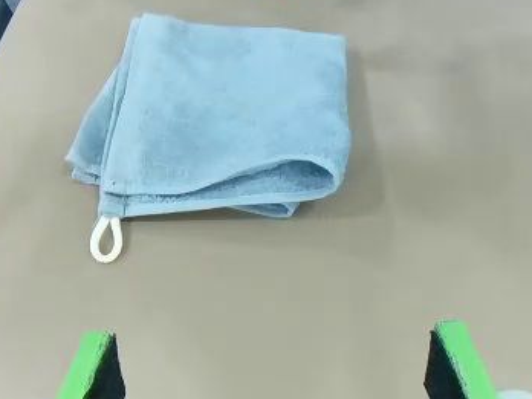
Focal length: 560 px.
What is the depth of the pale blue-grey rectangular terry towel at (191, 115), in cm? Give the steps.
Real span ≈ 19.9 cm
Edge pixels: (86, 115), (346, 115)
Span in the image = 346 − 86 = 260 px
Distance = focal length × real span / span in the image = 560 × 19.9 / 260 = 42.9 cm
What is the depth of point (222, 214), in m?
0.373
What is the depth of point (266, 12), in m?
0.486
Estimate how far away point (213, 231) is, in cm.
36.5
